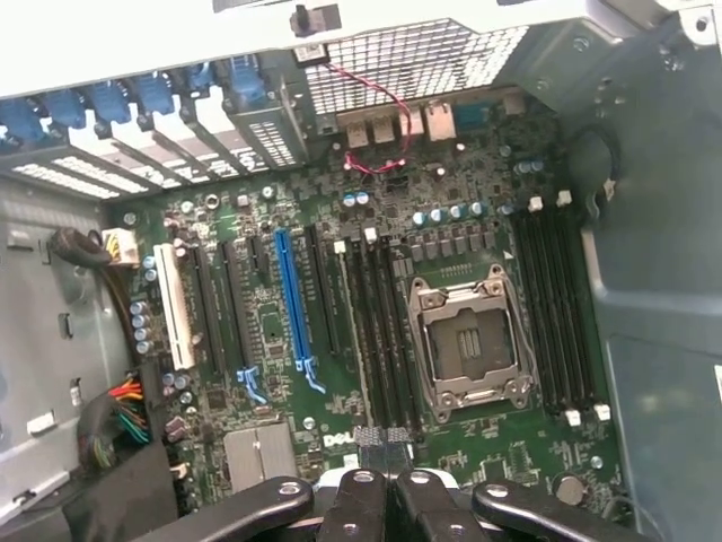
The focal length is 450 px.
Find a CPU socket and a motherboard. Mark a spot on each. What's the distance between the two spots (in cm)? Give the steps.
CPU socket: pixel (475, 355), depth ≈ 31.2 cm
Motherboard: pixel (340, 298), depth ≈ 31.6 cm
Difference across the image ≈ 10.3 cm
Depth difference = 31.6 − 31.2 = 0.4 cm
Distance = √(difference across the image² + depth difference²) = √(10.3² + 0.4²) = 10.3 cm
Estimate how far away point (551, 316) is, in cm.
31.1
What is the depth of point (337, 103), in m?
0.268
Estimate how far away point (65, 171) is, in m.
0.238
